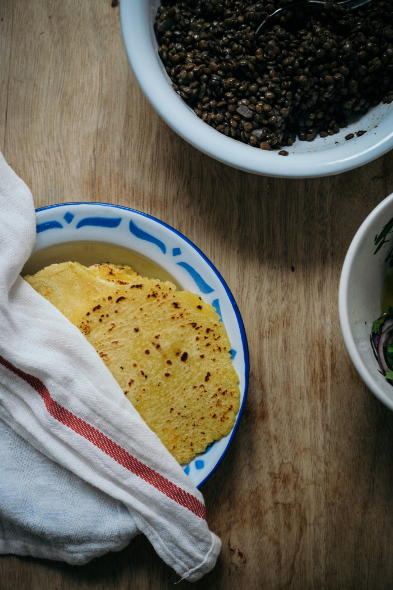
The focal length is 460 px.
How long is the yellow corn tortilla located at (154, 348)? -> 0.172 metres
